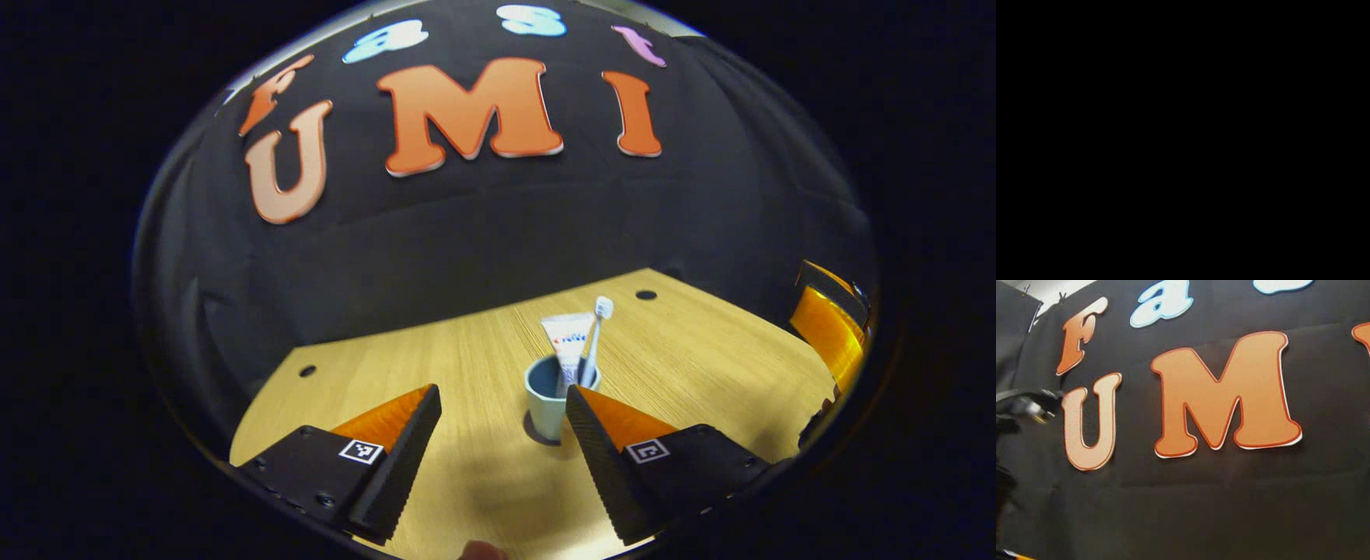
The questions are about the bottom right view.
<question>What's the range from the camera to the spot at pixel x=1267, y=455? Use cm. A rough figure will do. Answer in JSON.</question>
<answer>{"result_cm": 58}</answer>
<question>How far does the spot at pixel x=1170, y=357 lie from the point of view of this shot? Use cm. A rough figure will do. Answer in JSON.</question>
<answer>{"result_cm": 74}</answer>
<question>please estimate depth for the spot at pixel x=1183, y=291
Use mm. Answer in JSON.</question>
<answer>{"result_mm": 805}</answer>
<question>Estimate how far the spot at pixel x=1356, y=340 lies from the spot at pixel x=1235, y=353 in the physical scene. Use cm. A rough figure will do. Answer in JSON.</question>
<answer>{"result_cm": 29}</answer>
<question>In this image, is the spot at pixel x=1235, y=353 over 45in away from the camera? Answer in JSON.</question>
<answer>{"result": false}</answer>
